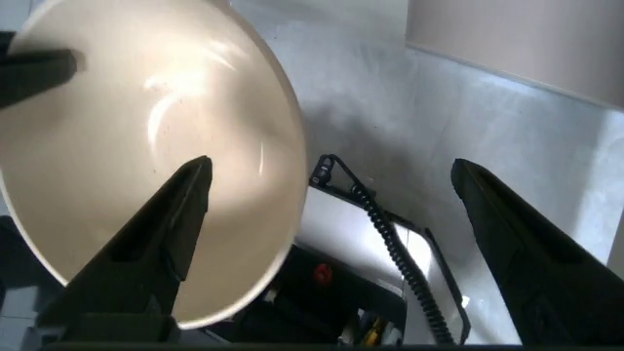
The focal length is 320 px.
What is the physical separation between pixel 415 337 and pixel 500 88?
0.478m

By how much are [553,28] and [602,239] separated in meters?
0.393

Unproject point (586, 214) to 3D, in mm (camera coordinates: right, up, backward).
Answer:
(512, -70, -583)

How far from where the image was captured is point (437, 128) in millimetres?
642

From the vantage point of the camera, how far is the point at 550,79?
48.1 cm

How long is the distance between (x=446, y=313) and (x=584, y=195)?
1.232ft

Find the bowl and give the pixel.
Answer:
(146, 146)

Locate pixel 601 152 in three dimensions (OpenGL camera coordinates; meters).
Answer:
(0.527, 0.042, -0.570)

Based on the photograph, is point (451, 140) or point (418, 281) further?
point (451, 140)

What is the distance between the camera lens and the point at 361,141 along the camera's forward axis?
68.5 cm

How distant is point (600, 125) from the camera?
1.859ft

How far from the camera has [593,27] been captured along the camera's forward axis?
0.461 m

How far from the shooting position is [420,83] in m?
0.644

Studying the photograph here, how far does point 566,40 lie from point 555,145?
0.202 metres

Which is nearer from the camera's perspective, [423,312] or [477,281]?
[423,312]

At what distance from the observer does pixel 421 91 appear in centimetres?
64.5

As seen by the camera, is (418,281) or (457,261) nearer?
(418,281)

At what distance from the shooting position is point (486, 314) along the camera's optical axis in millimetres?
639
